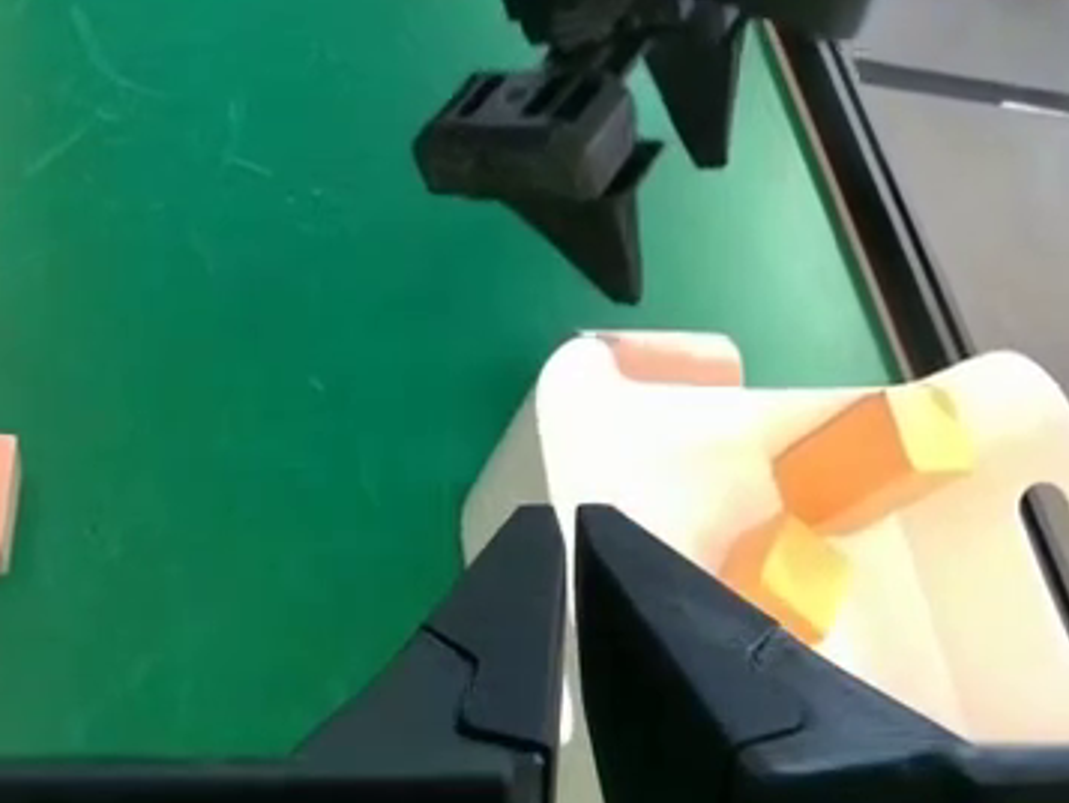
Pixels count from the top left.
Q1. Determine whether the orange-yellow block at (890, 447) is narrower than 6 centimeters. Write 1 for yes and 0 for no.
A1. 1

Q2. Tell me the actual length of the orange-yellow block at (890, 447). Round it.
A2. Around 7 centimeters.

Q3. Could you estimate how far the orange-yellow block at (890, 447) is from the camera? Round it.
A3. Around 31 centimeters.

